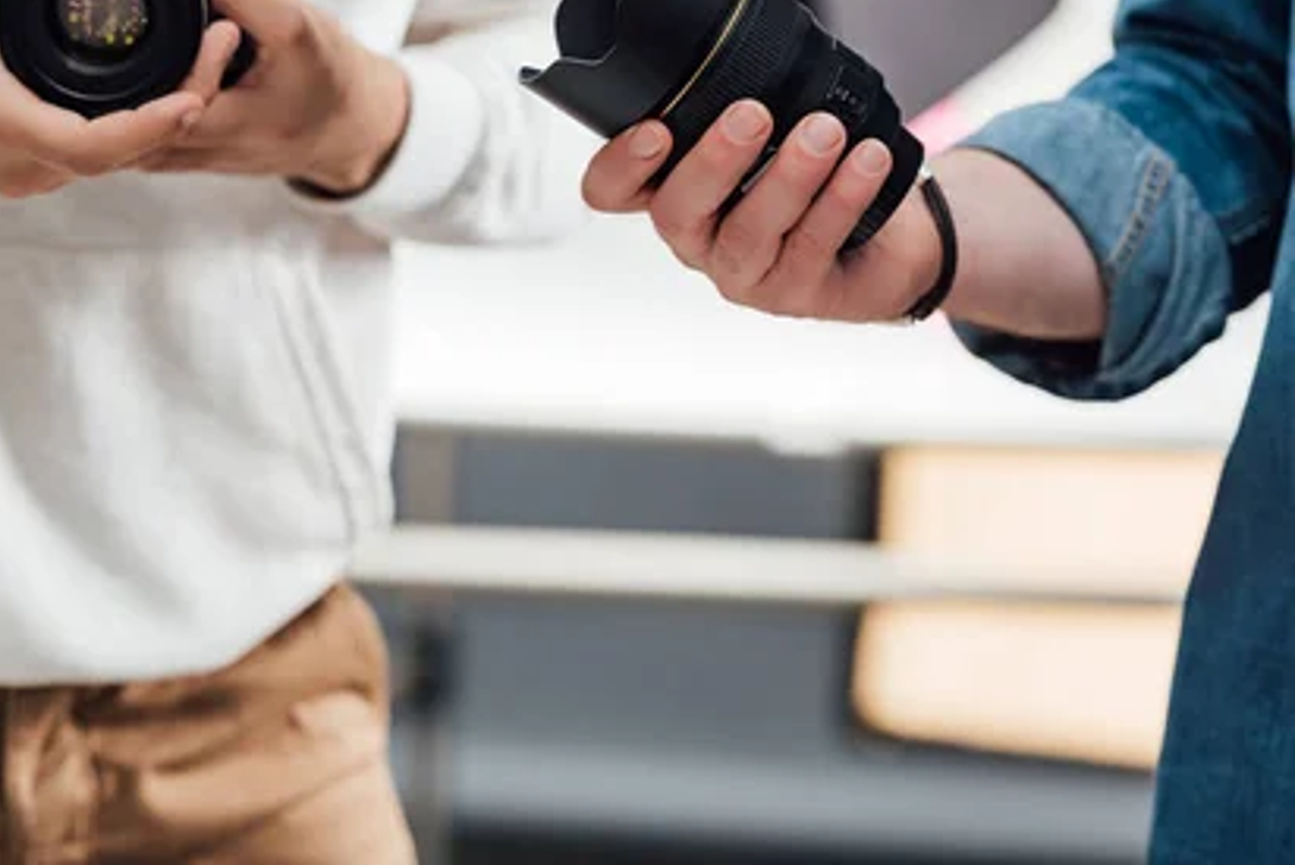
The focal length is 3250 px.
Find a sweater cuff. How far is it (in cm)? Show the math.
Location: (419, 149)
Edge pixels: (363, 224), (469, 80)
Apparent size = √((469 − 363)² + (224 − 80)²) = 179 px
Real size ≈ 7.8 cm
Distance = focal length × real size / apparent size = 3250 × 7.8 / 179 = 141.6 cm
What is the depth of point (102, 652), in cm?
136.8
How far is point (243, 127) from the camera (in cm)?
132.4
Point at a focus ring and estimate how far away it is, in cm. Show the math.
Location: (737, 70)
Edge pixels: (667, 168), (790, 4)
Apparent size = √((790 − 667)² + (168 − 4)²) = 205 px
Real size ≈ 7.5 cm
Distance = focal length × real size / apparent size = 3250 × 7.5 / 205 = 118.9 cm
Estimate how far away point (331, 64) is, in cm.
132.5
